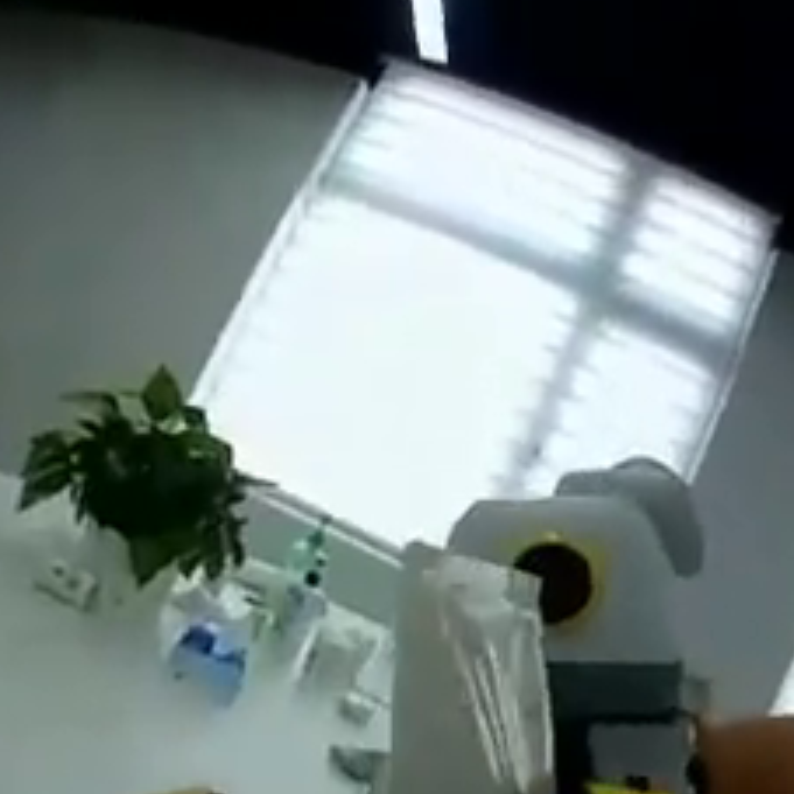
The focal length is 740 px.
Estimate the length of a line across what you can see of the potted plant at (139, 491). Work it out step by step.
Real size: about 24.6 cm
Edge pixels: (91, 532), (212, 432)
Apparent size = sqrt((212 - 91)^2 + (532 - 432)^2) = 157 px
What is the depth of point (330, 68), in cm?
272.2
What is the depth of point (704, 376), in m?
2.491
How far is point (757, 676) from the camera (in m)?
2.342
